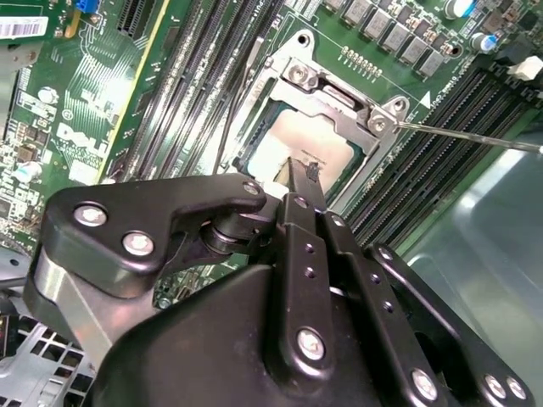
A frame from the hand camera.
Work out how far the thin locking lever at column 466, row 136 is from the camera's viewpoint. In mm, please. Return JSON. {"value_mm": 120}
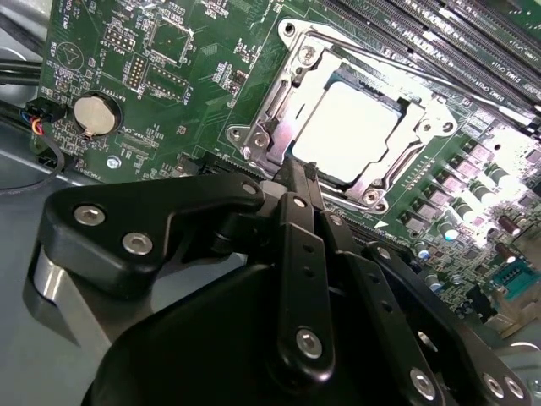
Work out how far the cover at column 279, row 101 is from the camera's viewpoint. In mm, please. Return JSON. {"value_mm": 160}
